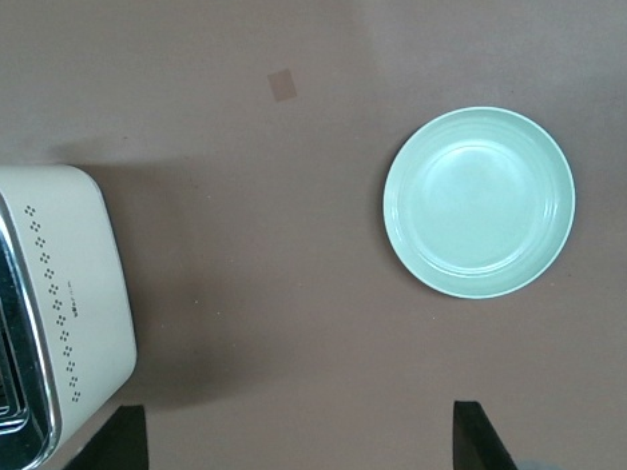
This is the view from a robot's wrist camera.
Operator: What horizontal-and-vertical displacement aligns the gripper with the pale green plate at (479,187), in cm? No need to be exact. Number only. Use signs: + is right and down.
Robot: +16, -6
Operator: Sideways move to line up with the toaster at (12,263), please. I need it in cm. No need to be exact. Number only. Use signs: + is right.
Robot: -23
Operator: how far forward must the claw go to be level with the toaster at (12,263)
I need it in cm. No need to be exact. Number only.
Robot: 22
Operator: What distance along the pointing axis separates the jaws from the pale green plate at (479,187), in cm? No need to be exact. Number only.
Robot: 39
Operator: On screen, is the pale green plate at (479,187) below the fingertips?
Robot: no
